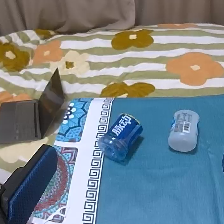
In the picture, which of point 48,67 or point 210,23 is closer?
point 48,67

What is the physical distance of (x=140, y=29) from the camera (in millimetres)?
1225

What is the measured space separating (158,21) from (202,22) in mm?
377

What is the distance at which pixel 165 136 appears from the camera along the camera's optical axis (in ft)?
1.449

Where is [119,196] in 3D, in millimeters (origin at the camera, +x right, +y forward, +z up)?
(11, 359, -165)

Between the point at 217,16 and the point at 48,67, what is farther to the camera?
the point at 217,16

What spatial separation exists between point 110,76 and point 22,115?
472 mm

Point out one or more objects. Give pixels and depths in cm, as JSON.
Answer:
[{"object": "open laptop", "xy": [31, 113], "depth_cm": 87.4}, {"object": "flowered bed", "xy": [129, 61], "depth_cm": 102.0}, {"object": "teal-clothed table", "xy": [174, 201], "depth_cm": 32.9}]

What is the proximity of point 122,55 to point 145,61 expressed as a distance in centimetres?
14.4

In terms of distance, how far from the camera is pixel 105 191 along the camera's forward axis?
14.60 inches

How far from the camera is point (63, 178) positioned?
1.323ft

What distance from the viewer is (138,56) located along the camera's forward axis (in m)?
1.033

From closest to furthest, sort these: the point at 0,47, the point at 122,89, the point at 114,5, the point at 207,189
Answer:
1. the point at 207,189
2. the point at 122,89
3. the point at 0,47
4. the point at 114,5

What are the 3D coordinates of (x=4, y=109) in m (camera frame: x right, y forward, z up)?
(-0.533, 0.864, -0.003)

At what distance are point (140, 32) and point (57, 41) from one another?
57.9 centimetres

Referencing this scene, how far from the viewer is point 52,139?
73.8cm

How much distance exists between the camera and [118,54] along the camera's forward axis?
1.085m

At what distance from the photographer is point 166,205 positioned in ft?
1.074
